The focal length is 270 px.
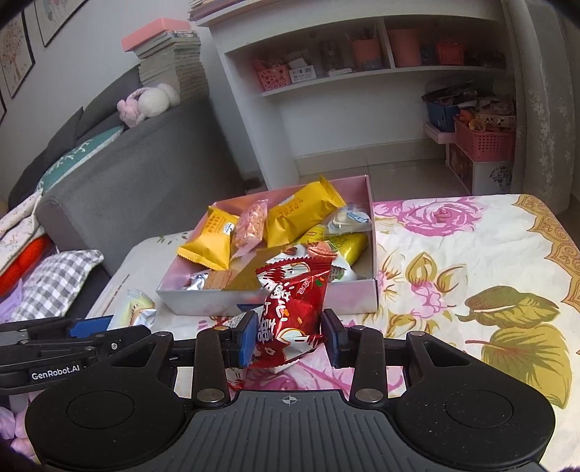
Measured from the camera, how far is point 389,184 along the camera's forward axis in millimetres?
997

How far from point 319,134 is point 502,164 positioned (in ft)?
2.519

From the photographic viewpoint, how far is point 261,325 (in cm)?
12.8

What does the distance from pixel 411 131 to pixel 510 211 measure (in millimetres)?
904

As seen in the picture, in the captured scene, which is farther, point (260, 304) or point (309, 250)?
point (260, 304)

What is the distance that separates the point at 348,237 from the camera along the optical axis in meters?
0.298

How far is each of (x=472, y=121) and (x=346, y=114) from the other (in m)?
0.556

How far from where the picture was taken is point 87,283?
0.449 m

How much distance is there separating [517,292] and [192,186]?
90.3cm

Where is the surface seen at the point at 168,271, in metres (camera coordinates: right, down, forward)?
(-0.155, 0.025, 0.321)

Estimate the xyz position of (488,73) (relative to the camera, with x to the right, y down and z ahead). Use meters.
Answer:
(0.735, -0.657, 0.632)

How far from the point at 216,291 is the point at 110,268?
442 millimetres

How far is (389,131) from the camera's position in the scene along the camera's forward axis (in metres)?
1.046

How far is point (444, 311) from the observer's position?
0.723 ft

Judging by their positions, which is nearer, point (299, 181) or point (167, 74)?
point (167, 74)

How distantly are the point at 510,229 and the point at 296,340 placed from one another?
0.317m

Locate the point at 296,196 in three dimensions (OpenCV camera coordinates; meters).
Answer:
(0.008, -0.071, 0.347)

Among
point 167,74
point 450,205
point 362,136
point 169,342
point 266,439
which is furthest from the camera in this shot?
point 362,136

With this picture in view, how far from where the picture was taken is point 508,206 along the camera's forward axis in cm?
29.1

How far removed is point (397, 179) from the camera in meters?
1.017

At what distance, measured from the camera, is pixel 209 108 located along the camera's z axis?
0.964 meters

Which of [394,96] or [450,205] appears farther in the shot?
[394,96]

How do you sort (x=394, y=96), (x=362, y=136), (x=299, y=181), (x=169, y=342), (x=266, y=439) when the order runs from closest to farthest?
(x=266, y=439) < (x=169, y=342) < (x=394, y=96) < (x=362, y=136) < (x=299, y=181)
